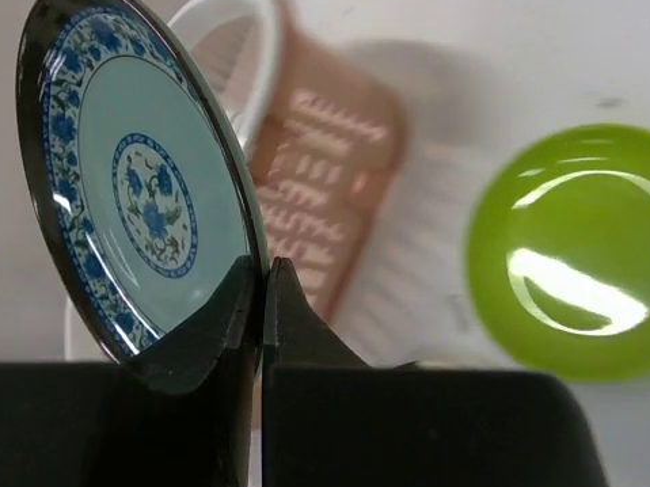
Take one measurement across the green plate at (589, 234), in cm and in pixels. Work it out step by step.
True size ≈ 14.7 cm
Edge pixels: (587, 126), (587, 380)
Apparent size = 380 − 126 = 254 px
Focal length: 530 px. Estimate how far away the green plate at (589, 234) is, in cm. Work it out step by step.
Depth = focal length × true size ÷ apparent size = 530 × 14.7 ÷ 254 = 30.7 cm
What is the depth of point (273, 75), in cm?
34.8
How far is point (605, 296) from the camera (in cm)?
29.9
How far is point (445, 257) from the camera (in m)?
0.40
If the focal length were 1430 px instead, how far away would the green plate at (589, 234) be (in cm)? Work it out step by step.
Depth = focal length × true size ÷ apparent size = 1430 × 14.7 ÷ 254 = 82.8 cm
